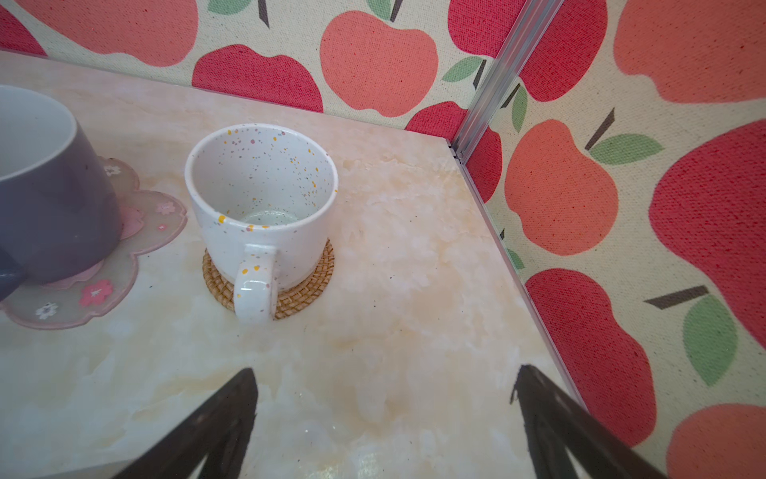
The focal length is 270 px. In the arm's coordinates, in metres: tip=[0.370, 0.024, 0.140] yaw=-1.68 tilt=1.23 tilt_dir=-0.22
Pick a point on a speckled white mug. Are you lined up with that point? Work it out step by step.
Speckled white mug: at (261, 177)
Going straight down, the gripper lands at: (331, 439)
Error right in the image: about -0.091 m
Error up in the image: about 0.156 m
Image right, in the arm's axes = (cos(yaw), sin(yaw)) = (cos(-1.68), sin(-1.68)) = (-0.109, -0.994)
Image up, in the arm's axes = (-sin(yaw), cos(yaw)) = (0.994, -0.109)
Move = error right * image right + error up * image up = -0.091 * (-0.109, -0.994) + 0.156 * (0.994, -0.109) = (0.165, 0.073) m
Target = tip + move = (0.370, 0.024) + (0.165, 0.073) = (0.535, 0.097) m
Length of the move = sqrt(0.165^2 + 0.073^2) = 0.180 m
Lined up (within 0.02 m)? 0.180 >= 0.02, so no
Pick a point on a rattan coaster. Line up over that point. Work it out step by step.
Rattan coaster: at (296, 298)
Going straight down, the gripper lands at: (331, 439)
Error right in the image: about -0.044 m
Error up in the image: about 0.089 m
Image right, in the arm's axes = (cos(yaw), sin(yaw)) = (cos(-1.68), sin(-1.68)) = (-0.109, -0.994)
Image up, in the arm's axes = (-sin(yaw), cos(yaw)) = (0.994, -0.109)
Move = error right * image right + error up * image up = -0.044 * (-0.109, -0.994) + 0.089 * (0.994, -0.109) = (0.093, 0.034) m
Target = tip + move = (0.370, 0.024) + (0.093, 0.034) = (0.463, 0.058) m
Length of the move = sqrt(0.093^2 + 0.034^2) = 0.099 m
Lined up to begin with (within 0.02 m)? 0.099 >= 0.02, so no
